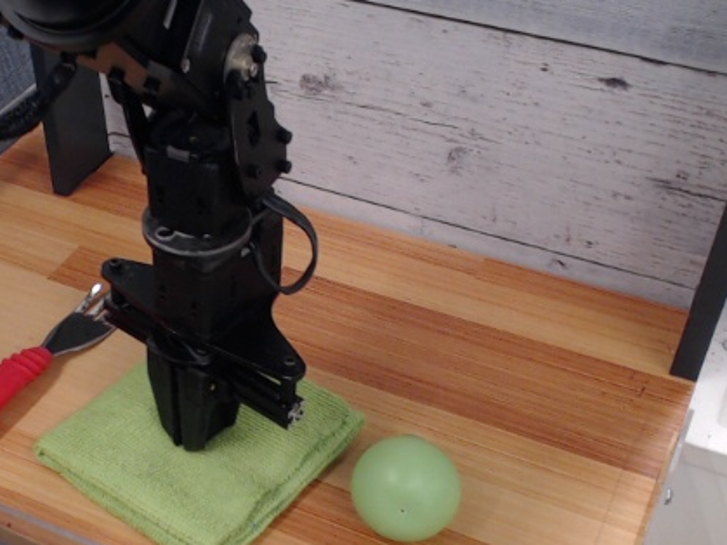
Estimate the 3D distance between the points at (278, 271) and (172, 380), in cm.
6.3
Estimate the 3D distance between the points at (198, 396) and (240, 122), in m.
0.12
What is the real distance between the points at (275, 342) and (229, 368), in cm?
2.3
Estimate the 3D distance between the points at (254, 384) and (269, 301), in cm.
3.5
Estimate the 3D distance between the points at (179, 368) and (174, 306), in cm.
4.0
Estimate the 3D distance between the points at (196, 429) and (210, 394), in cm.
2.7
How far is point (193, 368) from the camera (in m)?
0.42
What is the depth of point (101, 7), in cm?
25.6
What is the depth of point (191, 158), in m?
0.35
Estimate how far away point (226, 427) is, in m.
0.46
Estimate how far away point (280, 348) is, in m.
0.40
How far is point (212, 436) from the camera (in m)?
0.44
